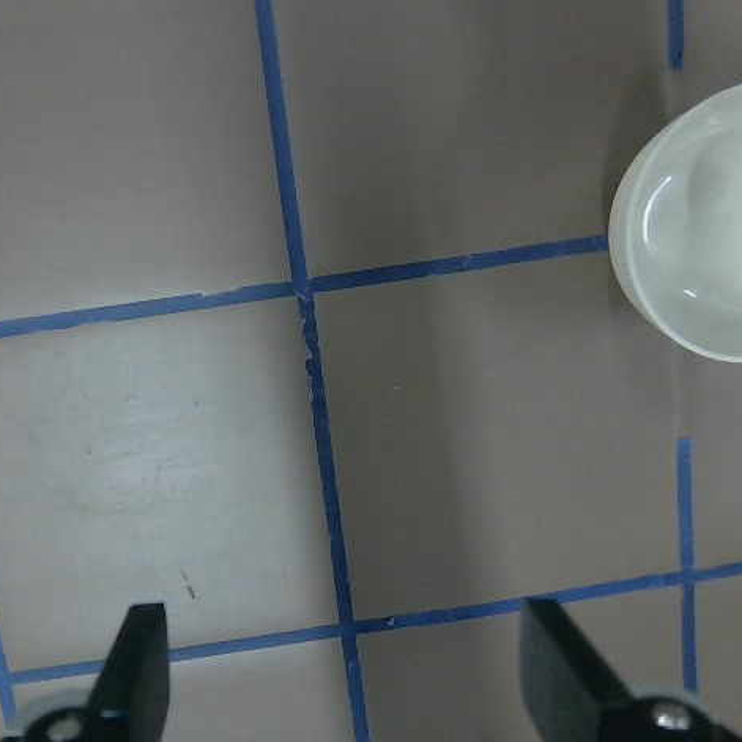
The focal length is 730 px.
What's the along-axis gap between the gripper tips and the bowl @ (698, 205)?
31.6 cm
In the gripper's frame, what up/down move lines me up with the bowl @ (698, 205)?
12.4 cm up
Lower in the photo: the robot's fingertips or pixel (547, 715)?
pixel (547, 715)
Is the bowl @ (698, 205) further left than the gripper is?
no
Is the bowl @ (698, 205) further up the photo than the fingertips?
yes
